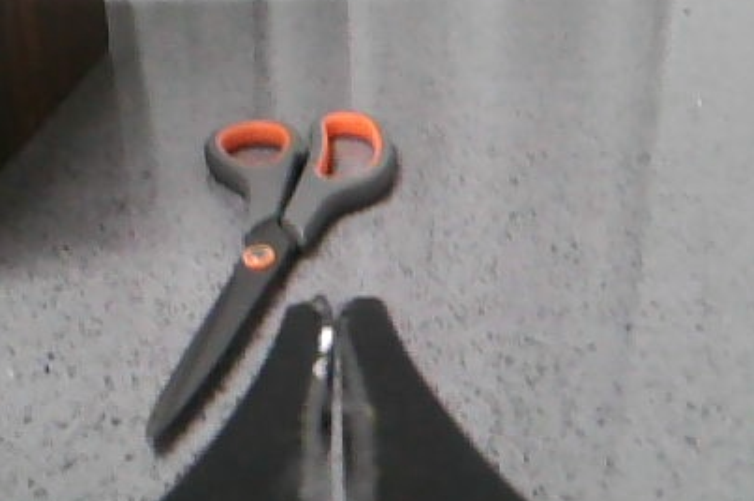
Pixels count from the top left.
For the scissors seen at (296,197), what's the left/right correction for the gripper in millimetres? From here, 12 millimetres to the left.
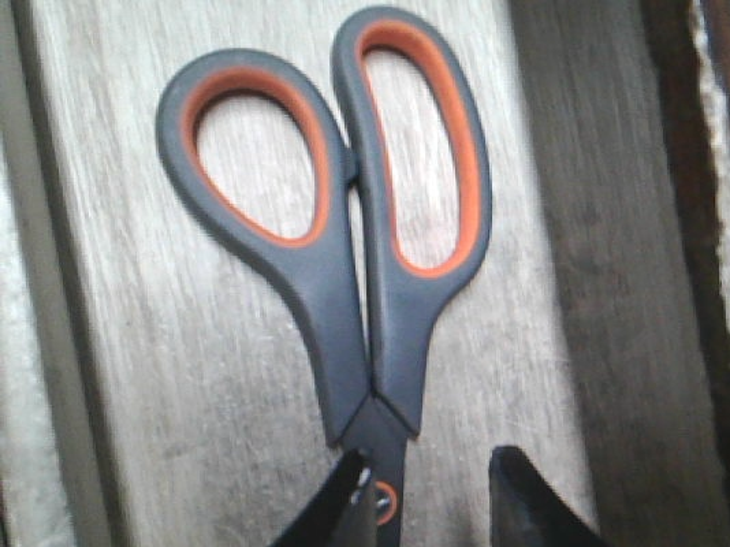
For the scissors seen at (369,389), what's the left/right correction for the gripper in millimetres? From here, 18 millimetres to the left.
